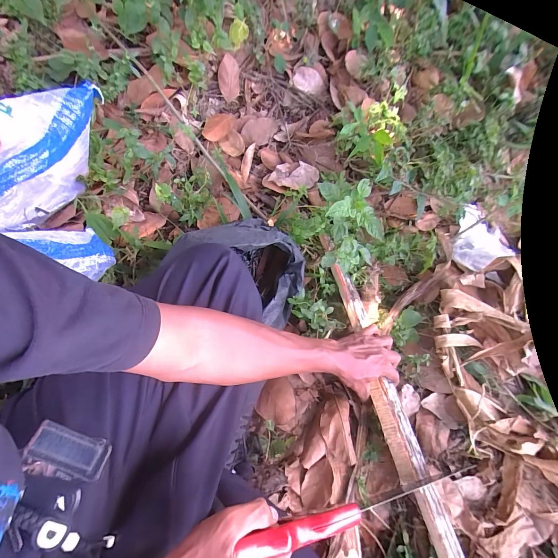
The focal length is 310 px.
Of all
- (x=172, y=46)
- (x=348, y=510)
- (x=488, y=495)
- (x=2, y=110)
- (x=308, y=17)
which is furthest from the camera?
(x=308, y=17)

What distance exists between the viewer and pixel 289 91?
2.609 feet

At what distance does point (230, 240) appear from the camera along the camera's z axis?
0.480m

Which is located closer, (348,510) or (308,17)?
(348,510)

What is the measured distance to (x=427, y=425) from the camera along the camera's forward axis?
517 millimetres

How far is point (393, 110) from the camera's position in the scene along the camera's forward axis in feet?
2.247

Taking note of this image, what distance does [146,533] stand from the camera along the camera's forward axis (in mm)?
330

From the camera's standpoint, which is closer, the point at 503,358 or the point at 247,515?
the point at 247,515

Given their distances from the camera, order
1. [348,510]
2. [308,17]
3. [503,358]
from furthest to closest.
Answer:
[308,17] > [503,358] > [348,510]

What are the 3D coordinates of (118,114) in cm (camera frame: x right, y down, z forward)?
(-36.0, -36.8, 68.5)

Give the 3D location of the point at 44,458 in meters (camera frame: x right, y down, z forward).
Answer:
(-0.233, 0.178, 0.303)

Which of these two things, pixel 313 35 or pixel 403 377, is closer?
pixel 403 377

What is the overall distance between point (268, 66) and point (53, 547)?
0.940 meters

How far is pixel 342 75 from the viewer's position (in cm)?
82.8

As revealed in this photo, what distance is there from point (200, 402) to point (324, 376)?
25.4 cm

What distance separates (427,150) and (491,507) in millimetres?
774

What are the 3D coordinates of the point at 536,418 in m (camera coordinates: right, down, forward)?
(0.440, 0.239, 0.521)

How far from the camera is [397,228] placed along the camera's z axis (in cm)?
69.9

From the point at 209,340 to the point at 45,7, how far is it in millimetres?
788

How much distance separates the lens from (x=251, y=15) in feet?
2.155

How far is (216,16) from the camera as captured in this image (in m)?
0.612

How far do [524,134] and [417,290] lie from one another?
0.616 meters

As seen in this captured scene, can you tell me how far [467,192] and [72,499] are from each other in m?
0.715
